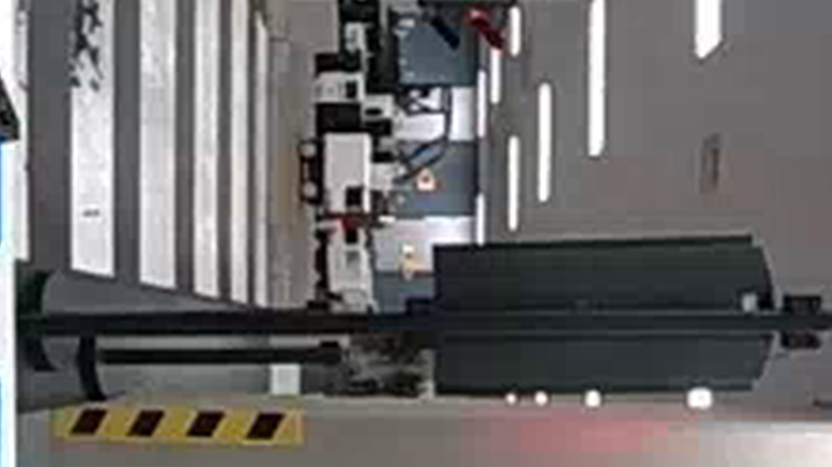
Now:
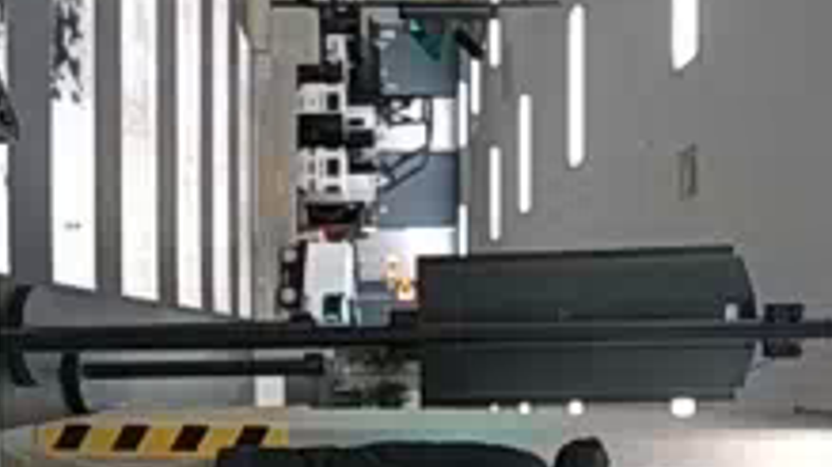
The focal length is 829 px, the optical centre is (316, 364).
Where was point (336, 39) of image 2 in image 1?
[355, 28]
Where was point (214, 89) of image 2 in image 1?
[232, 78]
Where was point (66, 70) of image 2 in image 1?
[86, 58]
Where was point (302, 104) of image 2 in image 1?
[320, 93]
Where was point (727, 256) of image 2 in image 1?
[745, 247]
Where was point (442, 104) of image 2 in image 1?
[461, 93]
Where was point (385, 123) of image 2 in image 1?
[403, 112]
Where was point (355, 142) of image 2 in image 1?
[373, 131]
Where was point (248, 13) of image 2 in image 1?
[267, 1]
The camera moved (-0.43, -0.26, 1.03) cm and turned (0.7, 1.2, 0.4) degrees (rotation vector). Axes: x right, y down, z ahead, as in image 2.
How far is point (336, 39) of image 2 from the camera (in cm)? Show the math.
In image 1: (355, 28)
Lens distortion: small
Corrected for the turn = (355, 28) rotated by (-0.7, -1.2, -0.4) degrees = (335, 40)
Shift in x = 335 - 336 = -1 px, too small to triangulate
Depth by eye ~ 845.2 cm
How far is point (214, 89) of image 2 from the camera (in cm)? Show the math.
In image 1: (232, 78)
Lens distortion: small
Corrected for the turn = (232, 78) rotated by (-0.7, -1.2, -0.4) degrees = (213, 89)
Shift in x = 213 - 214 = -1 px, too small to triangulate
Depth by eye ~ 523.3 cm
